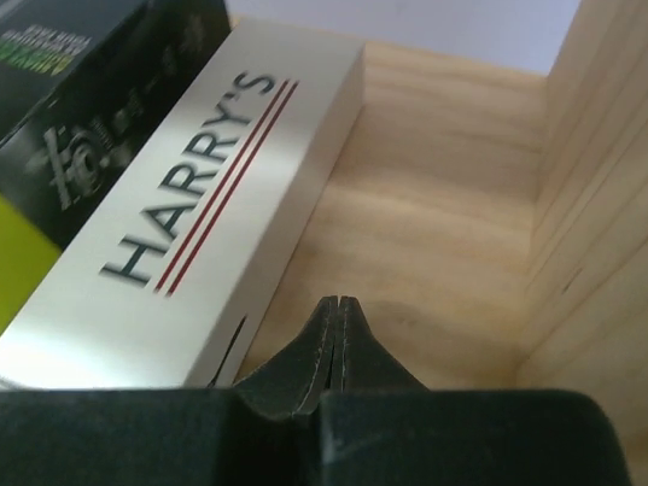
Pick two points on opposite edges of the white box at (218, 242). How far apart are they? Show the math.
Real span ≈ 6.3 cm
Endpoints: (125, 172), (276, 286)
Span in pixels = √((276 − 125)² + (286 − 172)²) = 189 px
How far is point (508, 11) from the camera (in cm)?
33.7
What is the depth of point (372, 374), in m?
0.086
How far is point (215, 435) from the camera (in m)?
0.033
